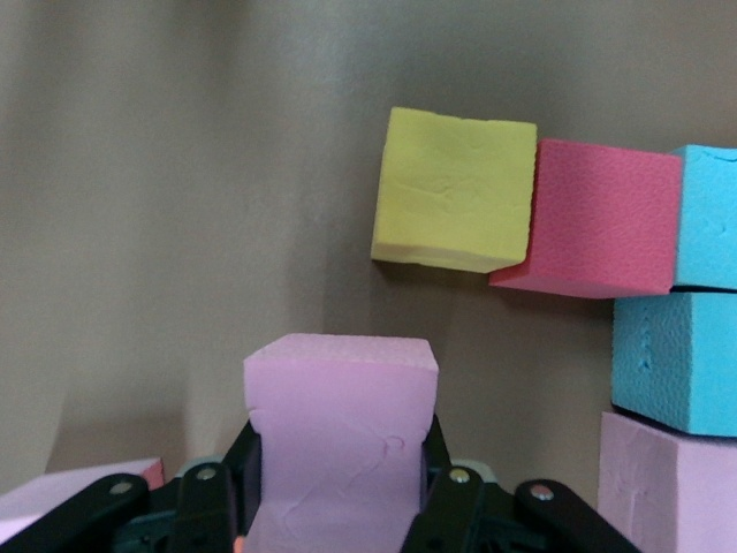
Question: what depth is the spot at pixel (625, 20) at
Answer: ~9.9 inches

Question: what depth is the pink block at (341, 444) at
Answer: ~5.3 inches

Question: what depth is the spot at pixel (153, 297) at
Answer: ~9.4 inches

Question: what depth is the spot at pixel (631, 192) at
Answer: ~7.3 inches

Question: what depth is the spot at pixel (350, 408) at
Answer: ~5.3 inches

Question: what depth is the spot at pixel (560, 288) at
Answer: ~8.5 inches

